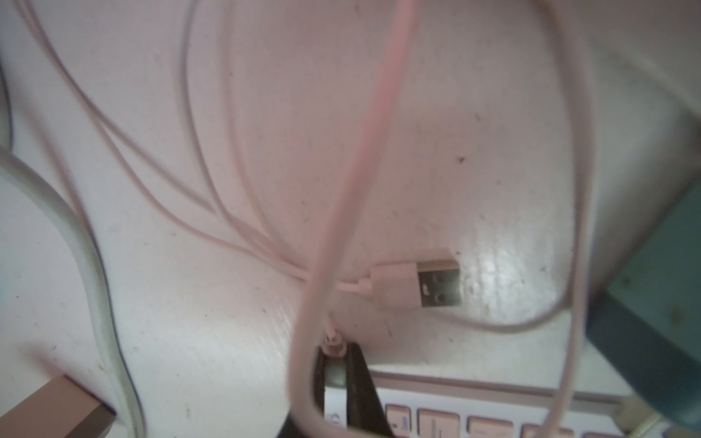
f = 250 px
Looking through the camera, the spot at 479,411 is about 88 millimeters away.
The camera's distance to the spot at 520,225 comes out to 66 millimeters.
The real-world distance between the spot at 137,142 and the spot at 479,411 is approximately 150 millimeters.
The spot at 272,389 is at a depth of 111 millimeters.
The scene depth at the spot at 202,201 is 88 millimeters.
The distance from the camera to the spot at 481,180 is 65 millimeters.
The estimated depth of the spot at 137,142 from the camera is 86 millimeters.
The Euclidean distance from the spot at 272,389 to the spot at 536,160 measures 127 millimeters.
